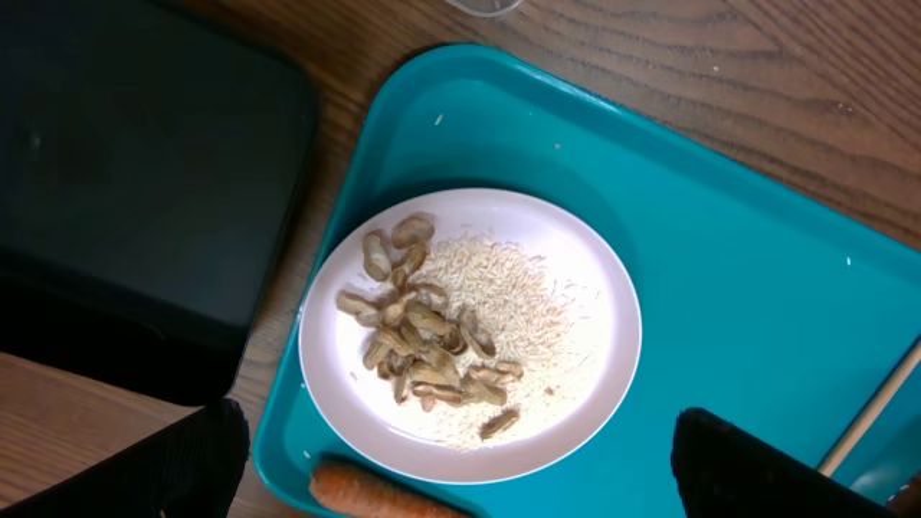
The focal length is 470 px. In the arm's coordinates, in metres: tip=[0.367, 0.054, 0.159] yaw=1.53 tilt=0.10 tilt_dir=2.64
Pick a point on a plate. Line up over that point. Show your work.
Plate: at (513, 216)
Going straight down, the gripper lands at: (446, 217)
Error right in the picture: about 0.034 m
Error up in the picture: about 0.000 m
Picture right, in the arm's axes = (cos(yaw), sin(yaw)) = (cos(1.53), sin(1.53)) = (0.041, 0.999)
Picture up, in the arm's axes = (-sin(yaw), cos(yaw)) = (-0.999, 0.041)
Move = error right * picture right + error up * picture up = 0.034 * (0.041, 0.999) + 0.000 * (-0.999, 0.041) = (0.001, 0.034) m
Target = tip + move = (0.367, 0.054) + (0.001, 0.034) = (0.368, 0.088) m
Distance to move = sqrt(0.001^2 + 0.034^2) = 0.034 m
Lined up to begin with (within 0.02 m)? 0.034 >= 0.02, so no
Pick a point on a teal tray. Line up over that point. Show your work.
Teal tray: at (779, 289)
Going straight down, the gripper lands at: (446, 217)
Error right in the picture: about 0.194 m
Error up in the picture: about -0.045 m
Picture right, in the arm's axes = (cos(yaw), sin(yaw)) = (cos(1.53), sin(1.53)) = (0.041, 0.999)
Picture up, in the arm's axes = (-sin(yaw), cos(yaw)) = (-0.999, 0.041)
Move = error right * picture right + error up * picture up = 0.194 * (0.041, 0.999) + (-0.045) * (-0.999, 0.041) = (0.053, 0.192) m
Target = tip + move = (0.367, 0.054) + (0.053, 0.192) = (0.420, 0.246) m
Distance to move = sqrt(0.053^2 + 0.192^2) = 0.199 m
Lined up to begin with (within 0.02 m)? 0.199 >= 0.02, so no
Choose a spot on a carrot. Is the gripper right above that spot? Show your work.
Carrot: at (353, 494)
Going straight down, the gripper lands at: (446, 217)
Error right in the picture: about -0.060 m
Error up in the picture: about -0.176 m
Picture right, in the arm's axes = (cos(yaw), sin(yaw)) = (cos(1.53), sin(1.53)) = (0.041, 0.999)
Picture up, in the arm's axes = (-sin(yaw), cos(yaw)) = (-0.999, 0.041)
Move = error right * picture right + error up * picture up = -0.060 * (0.041, 0.999) + (-0.176) * (-0.999, 0.041) = (0.173, -0.067) m
Target = tip + move = (0.367, 0.054) + (0.173, -0.067) = (0.540, -0.013) m
Distance to move = sqrt(0.173^2 + (-0.067)^2) = 0.186 m
Lined up (within 0.02 m)? 0.186 >= 0.02, so no
